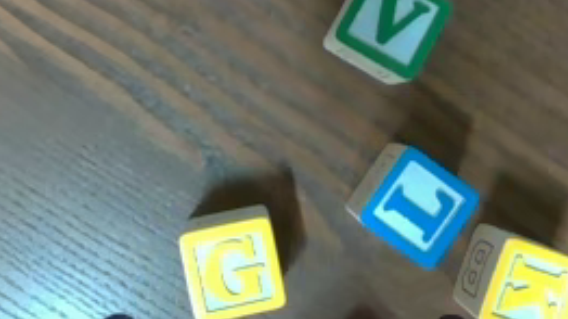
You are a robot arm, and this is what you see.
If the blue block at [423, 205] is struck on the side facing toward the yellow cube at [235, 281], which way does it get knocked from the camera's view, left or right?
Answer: Right
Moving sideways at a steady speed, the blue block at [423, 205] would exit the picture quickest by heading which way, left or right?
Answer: Right
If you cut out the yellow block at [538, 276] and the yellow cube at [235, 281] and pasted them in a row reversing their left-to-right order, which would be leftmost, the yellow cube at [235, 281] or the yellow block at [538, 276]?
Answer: The yellow block
